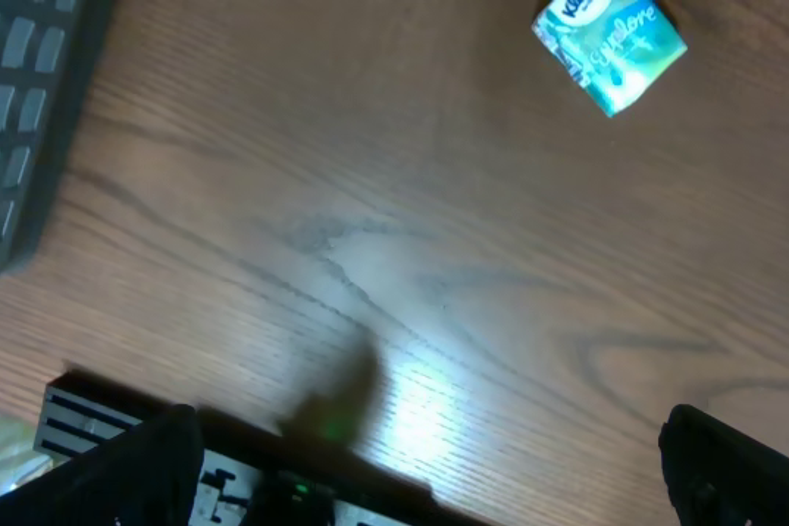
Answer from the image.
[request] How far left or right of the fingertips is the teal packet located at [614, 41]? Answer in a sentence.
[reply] In the left-right direction, the teal packet located at [614, 41] is displaced from the claw by 108 millimetres right.
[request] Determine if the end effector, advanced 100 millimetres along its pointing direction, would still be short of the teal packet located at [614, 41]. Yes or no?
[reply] Yes.
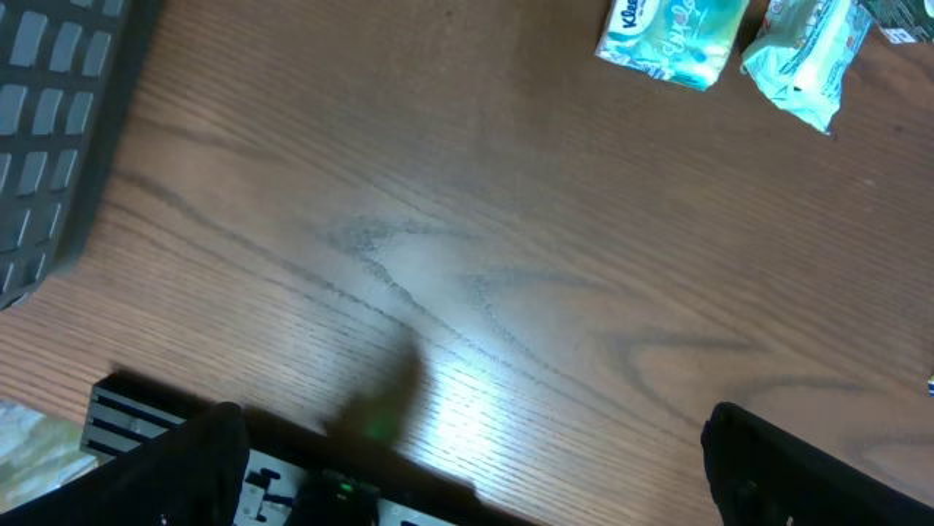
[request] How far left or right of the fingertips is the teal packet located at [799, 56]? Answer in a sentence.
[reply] In the left-right direction, the teal packet located at [799, 56] is displaced from the claw by 182 millimetres right.
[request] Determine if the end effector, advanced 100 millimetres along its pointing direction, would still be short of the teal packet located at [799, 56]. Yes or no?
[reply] Yes.
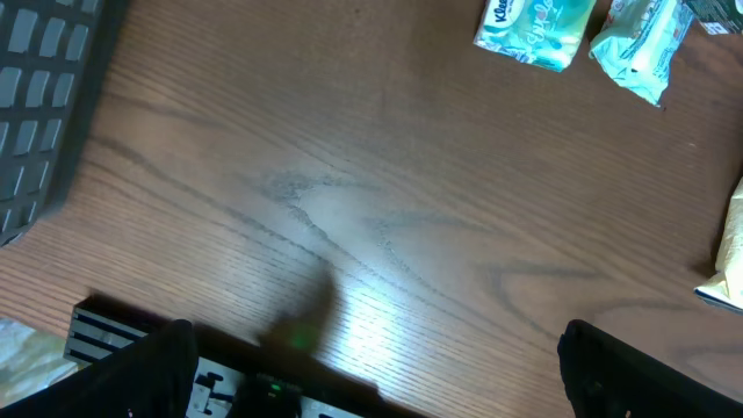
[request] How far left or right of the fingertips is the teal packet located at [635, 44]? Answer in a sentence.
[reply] In the left-right direction, the teal packet located at [635, 44] is displaced from the claw by 182 millimetres right.
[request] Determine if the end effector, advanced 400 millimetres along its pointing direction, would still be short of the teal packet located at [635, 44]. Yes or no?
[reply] No.
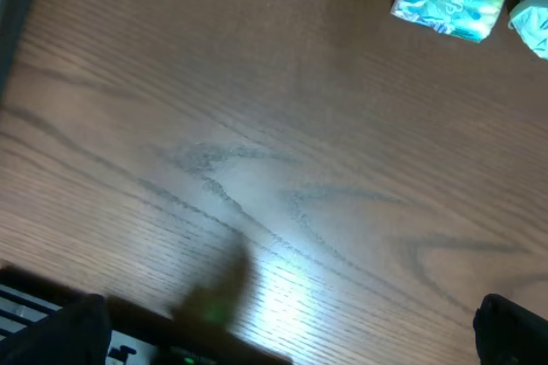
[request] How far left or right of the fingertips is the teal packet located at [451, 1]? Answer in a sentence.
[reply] In the left-right direction, the teal packet located at [451, 1] is displaced from the claw by 116 millimetres right.
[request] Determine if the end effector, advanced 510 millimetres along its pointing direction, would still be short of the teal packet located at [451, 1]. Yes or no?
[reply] No.
